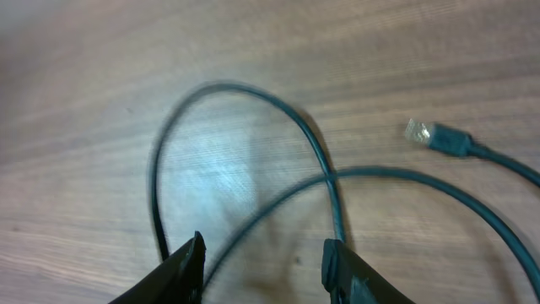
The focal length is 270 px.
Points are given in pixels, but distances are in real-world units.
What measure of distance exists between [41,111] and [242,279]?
365mm

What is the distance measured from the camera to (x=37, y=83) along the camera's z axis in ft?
1.290

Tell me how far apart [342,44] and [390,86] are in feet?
0.169

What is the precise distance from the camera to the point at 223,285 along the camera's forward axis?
0.193 meters

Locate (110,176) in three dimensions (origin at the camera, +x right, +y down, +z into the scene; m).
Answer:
(-0.157, 0.025, 0.273)

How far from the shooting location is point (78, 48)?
0.372 m

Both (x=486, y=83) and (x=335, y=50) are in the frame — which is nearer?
(x=486, y=83)

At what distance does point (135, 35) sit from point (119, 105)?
91 millimetres

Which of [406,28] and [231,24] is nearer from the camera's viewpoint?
[406,28]

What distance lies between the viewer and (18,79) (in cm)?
42.1

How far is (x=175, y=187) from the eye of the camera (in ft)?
0.773

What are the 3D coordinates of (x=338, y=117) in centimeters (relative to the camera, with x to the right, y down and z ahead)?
(5.0, -2.4, 19.2)

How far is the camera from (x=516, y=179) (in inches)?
5.63

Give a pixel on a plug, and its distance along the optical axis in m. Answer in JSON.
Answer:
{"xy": [440, 139], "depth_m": 0.157}

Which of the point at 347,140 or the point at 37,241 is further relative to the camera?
the point at 37,241

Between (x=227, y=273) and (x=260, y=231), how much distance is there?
3.8cm

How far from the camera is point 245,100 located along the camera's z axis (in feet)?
0.754

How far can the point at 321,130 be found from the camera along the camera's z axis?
7.68 inches
